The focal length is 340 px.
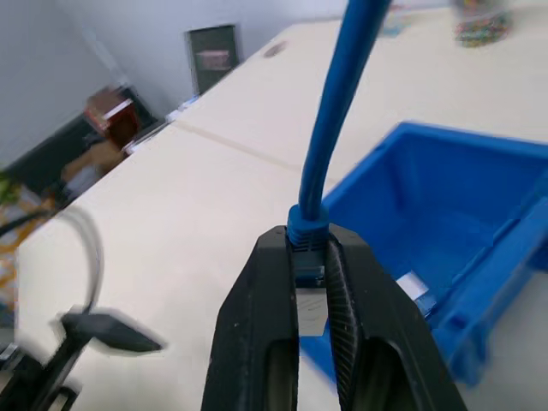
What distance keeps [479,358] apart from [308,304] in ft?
0.457

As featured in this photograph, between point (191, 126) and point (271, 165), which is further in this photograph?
point (191, 126)

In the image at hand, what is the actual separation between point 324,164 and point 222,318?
0.126 ft

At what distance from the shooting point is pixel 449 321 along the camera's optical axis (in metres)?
0.143

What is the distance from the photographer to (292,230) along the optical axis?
86mm

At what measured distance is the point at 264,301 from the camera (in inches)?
2.50

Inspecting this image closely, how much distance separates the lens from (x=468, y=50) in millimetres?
405

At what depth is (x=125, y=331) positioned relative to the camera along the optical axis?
8.40 inches

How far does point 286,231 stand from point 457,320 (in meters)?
0.102

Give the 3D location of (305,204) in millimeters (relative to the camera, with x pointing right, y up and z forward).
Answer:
(9, 0, 83)

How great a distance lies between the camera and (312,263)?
9.1 cm

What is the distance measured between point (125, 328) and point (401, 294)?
200 mm

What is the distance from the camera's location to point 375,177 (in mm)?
227

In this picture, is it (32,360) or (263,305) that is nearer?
(263,305)

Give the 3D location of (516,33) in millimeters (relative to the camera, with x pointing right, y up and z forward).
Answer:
(286, 198, 387)

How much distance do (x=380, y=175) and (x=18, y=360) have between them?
245 millimetres

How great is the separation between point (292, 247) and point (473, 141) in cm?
17.6

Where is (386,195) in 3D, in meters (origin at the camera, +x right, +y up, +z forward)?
(0.083, 0.007, 0.239)

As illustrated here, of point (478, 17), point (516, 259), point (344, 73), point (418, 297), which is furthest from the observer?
point (478, 17)

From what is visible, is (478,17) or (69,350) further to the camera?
(478,17)

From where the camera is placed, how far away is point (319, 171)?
7.6 centimetres

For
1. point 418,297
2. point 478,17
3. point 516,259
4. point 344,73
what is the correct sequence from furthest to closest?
point 478,17, point 418,297, point 516,259, point 344,73

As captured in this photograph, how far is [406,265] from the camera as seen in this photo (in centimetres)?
24.4
